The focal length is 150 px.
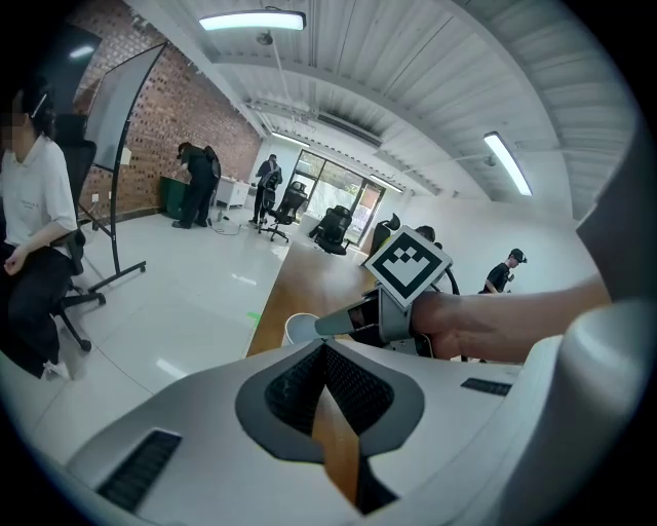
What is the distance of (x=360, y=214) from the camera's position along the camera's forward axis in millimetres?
5188

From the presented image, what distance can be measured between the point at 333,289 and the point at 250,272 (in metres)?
1.53

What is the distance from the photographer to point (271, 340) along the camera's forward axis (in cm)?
25.9

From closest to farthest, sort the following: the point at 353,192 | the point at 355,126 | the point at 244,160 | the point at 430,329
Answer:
1. the point at 430,329
2. the point at 355,126
3. the point at 244,160
4. the point at 353,192

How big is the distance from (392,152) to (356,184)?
182.3 centimetres

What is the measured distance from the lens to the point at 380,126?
2.48 metres

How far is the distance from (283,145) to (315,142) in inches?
42.89

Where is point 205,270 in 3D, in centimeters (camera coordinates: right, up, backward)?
(-125.8, -12.2, -139.8)

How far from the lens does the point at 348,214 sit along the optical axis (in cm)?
275.4

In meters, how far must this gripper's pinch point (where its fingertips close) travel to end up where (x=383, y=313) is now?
0.06

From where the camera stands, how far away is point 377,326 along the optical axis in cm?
17.2

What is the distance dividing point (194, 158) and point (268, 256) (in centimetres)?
183.9

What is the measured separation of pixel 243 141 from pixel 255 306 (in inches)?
174.18

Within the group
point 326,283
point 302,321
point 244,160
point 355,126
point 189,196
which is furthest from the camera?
point 244,160

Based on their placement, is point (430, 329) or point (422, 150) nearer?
point (430, 329)

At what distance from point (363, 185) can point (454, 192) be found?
2.84 metres

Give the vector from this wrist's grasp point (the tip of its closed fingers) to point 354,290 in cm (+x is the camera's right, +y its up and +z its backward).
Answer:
(11.1, -7.3, -50.8)

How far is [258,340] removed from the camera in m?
0.24

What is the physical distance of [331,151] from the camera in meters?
4.49

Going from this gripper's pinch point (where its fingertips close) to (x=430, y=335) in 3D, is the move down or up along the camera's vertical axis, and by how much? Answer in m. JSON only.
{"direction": "down", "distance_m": 0.027}

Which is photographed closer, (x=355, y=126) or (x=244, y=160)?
(x=355, y=126)

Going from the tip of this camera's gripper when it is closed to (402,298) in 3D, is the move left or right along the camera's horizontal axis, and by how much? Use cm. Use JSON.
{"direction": "right", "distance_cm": 6.5}

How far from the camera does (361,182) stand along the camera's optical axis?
496.1 centimetres

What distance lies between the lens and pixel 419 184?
384.8 centimetres

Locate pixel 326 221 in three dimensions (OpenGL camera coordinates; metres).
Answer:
(0.029, 0.671, -2.702)

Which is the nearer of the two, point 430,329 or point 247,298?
point 430,329

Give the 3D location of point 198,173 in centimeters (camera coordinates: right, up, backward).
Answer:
(-181.7, 123.7, -168.7)
